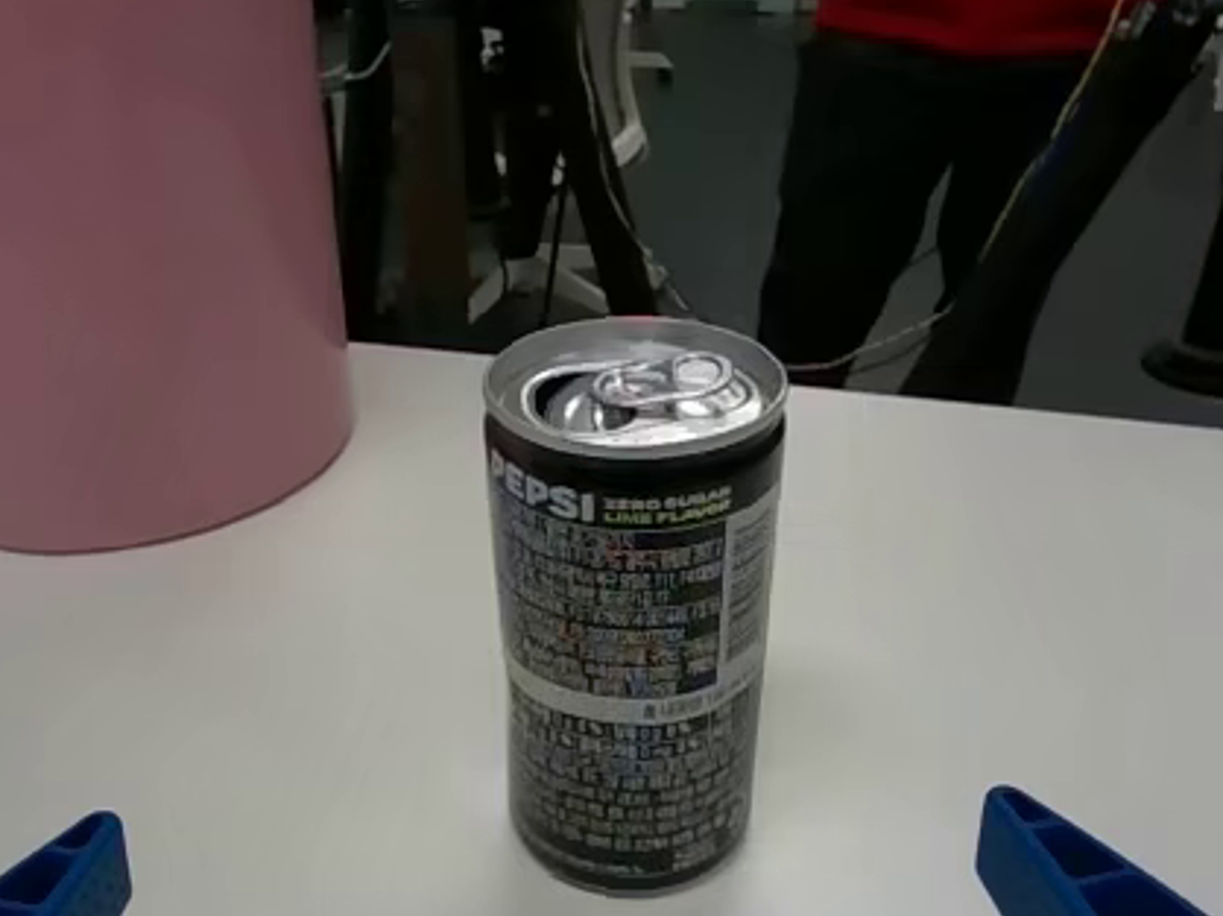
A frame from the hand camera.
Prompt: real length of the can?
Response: About 113mm

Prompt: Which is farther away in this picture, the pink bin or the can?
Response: The pink bin

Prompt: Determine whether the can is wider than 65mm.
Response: No

